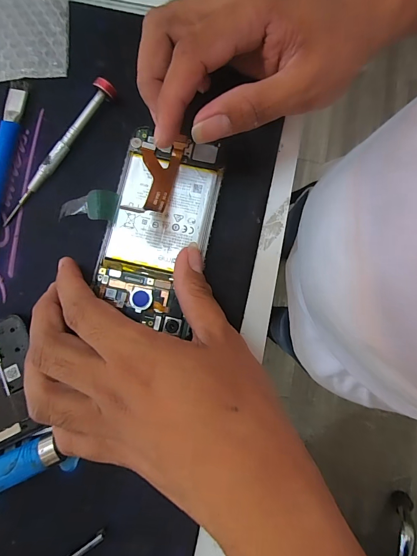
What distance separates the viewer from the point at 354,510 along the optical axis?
1.17 metres

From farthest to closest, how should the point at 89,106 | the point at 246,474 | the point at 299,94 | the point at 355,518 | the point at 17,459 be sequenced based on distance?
the point at 355,518 > the point at 89,106 > the point at 17,459 > the point at 299,94 > the point at 246,474

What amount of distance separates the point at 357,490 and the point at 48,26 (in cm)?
143.5

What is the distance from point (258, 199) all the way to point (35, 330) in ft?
0.53

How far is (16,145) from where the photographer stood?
23.3 cm

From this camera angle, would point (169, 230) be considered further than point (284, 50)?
Yes

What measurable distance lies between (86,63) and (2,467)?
277mm

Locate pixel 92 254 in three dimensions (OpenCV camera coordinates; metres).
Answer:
(-0.080, -0.017, 0.230)

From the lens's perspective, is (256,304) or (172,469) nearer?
(172,469)

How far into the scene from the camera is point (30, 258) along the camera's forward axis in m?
0.23

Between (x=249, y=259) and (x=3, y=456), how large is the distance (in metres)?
0.19

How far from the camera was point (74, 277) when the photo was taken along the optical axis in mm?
197

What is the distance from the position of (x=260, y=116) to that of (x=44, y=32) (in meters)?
0.18

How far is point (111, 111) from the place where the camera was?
23.6 centimetres

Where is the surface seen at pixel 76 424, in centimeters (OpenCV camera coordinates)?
(-6.6, 7.2, 17.2)

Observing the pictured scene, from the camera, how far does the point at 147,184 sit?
22.6 centimetres

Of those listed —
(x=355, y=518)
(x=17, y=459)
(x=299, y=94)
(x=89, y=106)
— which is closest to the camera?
(x=299, y=94)

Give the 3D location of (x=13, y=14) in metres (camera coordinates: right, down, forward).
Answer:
(-0.145, -0.195, 0.232)

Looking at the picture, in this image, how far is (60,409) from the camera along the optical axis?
171 millimetres

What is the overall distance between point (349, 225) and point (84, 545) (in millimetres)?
276

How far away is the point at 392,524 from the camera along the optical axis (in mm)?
1184

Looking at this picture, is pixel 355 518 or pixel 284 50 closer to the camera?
pixel 284 50

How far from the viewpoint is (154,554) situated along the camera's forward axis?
21.4cm
